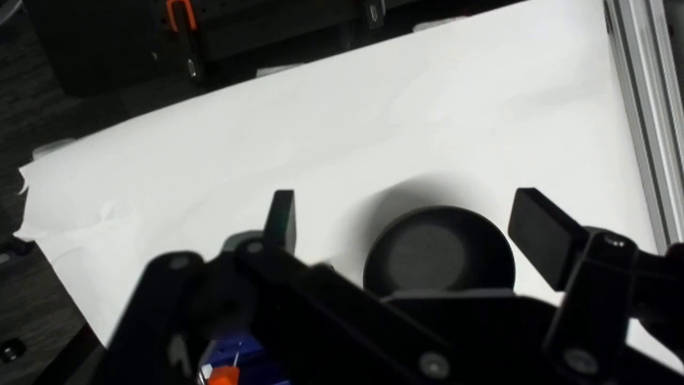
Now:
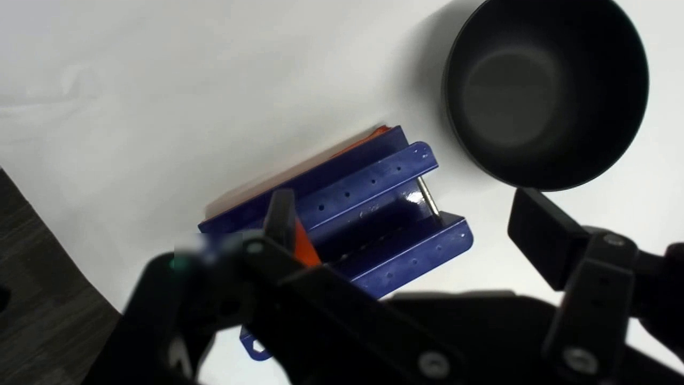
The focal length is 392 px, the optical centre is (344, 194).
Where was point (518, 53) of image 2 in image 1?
[448, 236]
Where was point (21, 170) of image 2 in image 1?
[68, 267]
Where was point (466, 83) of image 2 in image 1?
[402, 252]
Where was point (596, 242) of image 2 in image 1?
on the gripper
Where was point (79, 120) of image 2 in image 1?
[111, 237]
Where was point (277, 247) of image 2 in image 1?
on the gripper
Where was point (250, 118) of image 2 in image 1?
hidden
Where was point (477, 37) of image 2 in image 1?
[415, 224]
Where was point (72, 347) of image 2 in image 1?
hidden
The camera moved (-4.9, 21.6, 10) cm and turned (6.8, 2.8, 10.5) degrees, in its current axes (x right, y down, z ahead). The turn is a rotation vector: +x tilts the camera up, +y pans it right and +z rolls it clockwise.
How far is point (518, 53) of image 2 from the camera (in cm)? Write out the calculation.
Same point in image 1: (448, 236)
Lens distortion: small
Without the rotation = (448, 236) rotated by (-6.8, -2.8, -10.5) degrees = (440, 265)
Disparity in y = 265 - 53 = 212 px
Pixels from centre = 265 - 194 = 71 px
Depth = (focal length · move down - pixels from centre · move ahead) / disparity = (392 · 21.6 - 71 · 10) / 212 = (8467.2 - 710) / 212 = 7757.2 / 212 = 36.6 cm
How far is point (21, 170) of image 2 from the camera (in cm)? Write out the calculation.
Same point in image 1: (68, 267)
Lens distortion: small
Without the rotation = (68, 267) rotated by (-6.8, -2.8, -10.5) degrees = (51, 375)
Disparity in y = 375 - 170 = 205 px
Pixels from centre = 375 - 194 = 181 px
Depth = (focal length · move down - pixels from centre · move ahead) / disparity = (392 · 21.6 - 181 · 10) / 205 = (8467.2 - 1810) / 205 = 6657.2 / 205 = 32.5 cm
